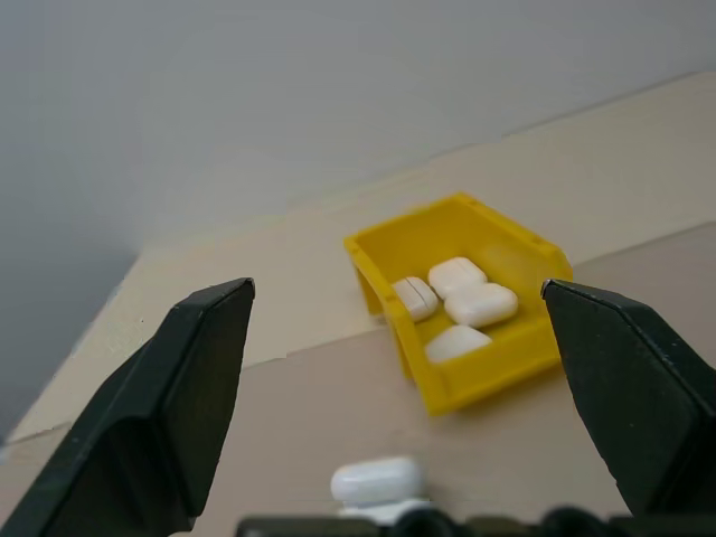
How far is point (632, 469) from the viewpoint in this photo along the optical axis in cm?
7.2

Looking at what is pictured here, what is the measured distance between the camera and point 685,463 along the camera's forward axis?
63mm

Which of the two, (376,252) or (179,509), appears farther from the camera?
(376,252)

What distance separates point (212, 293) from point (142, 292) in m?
0.551

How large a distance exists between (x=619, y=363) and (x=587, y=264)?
316 millimetres

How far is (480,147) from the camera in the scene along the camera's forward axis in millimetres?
677

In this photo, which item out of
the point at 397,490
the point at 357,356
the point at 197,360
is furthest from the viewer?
the point at 357,356

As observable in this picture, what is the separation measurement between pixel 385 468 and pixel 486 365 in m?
0.081

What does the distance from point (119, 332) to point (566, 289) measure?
20.27 inches

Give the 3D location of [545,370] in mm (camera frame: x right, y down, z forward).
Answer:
(119, 62, 277)

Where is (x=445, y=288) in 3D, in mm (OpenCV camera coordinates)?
(71, 13, 350)

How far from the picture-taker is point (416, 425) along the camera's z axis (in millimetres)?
268

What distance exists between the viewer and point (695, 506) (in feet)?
0.208

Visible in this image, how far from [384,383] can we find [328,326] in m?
0.091

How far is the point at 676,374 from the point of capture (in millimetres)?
63

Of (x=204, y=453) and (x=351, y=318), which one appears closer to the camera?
(x=204, y=453)

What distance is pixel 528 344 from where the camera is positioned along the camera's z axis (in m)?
0.255

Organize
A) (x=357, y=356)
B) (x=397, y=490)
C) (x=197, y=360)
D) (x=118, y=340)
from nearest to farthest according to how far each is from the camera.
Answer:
1. (x=197, y=360)
2. (x=397, y=490)
3. (x=357, y=356)
4. (x=118, y=340)

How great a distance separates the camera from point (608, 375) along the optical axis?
0.079 meters

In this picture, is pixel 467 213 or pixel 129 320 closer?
pixel 467 213

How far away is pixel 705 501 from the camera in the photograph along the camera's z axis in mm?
63

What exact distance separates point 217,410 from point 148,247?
2.271 feet

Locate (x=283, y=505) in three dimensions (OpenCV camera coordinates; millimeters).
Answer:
(-41, 130, 245)
